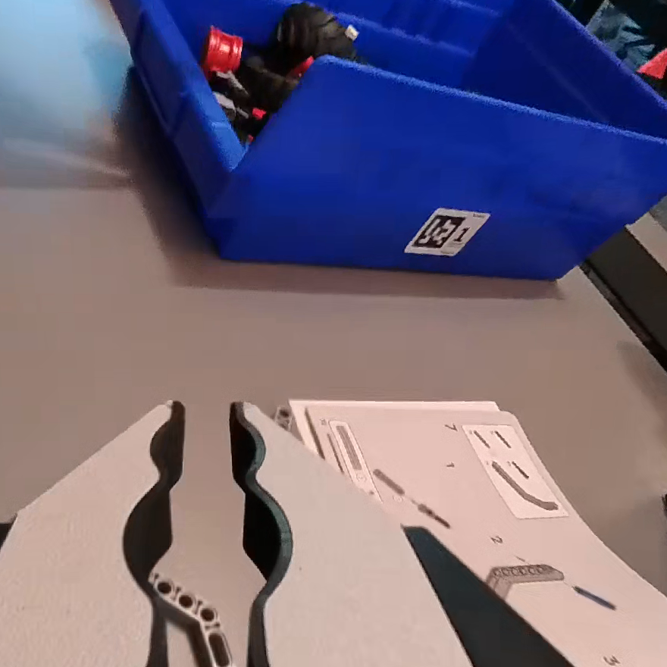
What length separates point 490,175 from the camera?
347 millimetres

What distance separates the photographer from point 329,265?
0.36 m

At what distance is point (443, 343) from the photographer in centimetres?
35.7

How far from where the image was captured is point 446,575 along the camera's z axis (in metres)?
0.09

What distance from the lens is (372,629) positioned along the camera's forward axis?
7.3 centimetres

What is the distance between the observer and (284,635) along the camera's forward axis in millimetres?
70

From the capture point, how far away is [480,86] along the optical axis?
54.6 centimetres

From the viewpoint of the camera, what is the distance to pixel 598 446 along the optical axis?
14.11 inches

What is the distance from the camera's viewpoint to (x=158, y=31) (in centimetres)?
33.5
